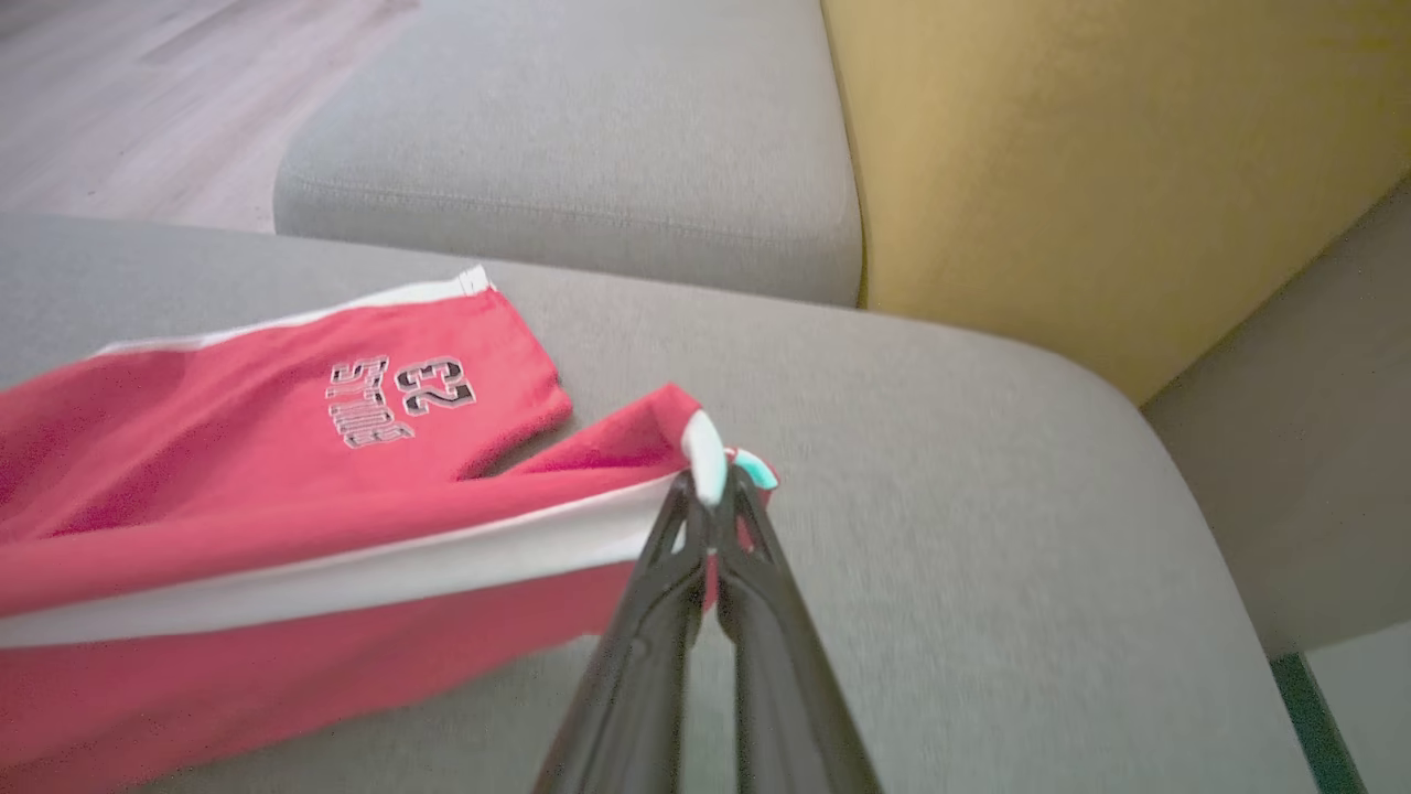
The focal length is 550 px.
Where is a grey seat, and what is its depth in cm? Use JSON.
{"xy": [604, 136], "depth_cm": 52.1}
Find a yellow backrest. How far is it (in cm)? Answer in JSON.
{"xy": [1124, 152], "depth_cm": 33.6}
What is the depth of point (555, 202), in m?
0.48
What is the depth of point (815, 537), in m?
0.27
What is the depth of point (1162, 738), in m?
0.23
